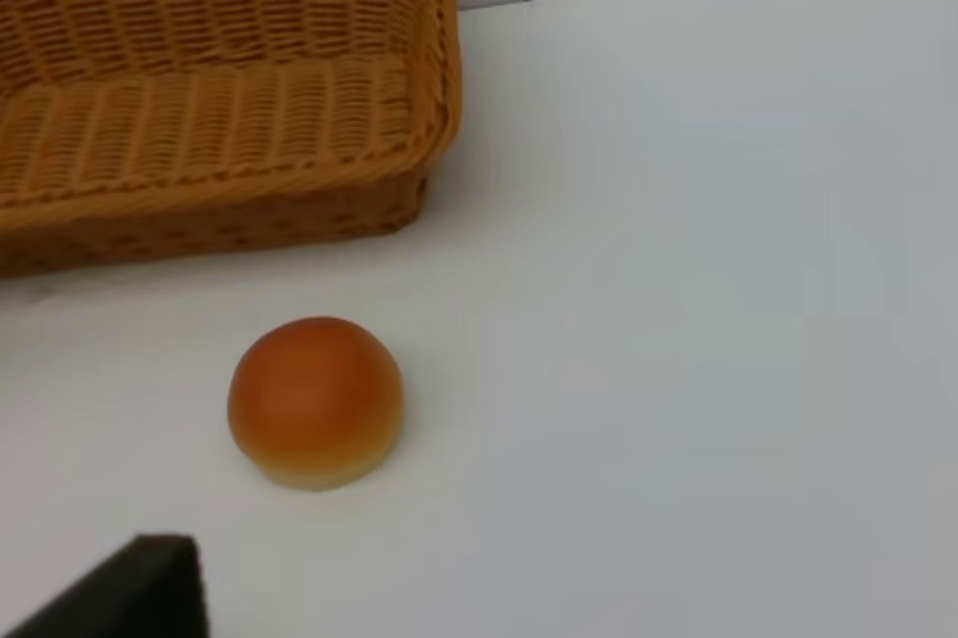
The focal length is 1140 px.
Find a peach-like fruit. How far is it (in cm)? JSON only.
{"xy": [317, 400], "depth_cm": 42.2}
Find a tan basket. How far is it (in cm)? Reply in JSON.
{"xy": [184, 218], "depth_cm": 50.7}
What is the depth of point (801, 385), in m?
0.46
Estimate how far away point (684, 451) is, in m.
0.45
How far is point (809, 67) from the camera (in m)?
0.60
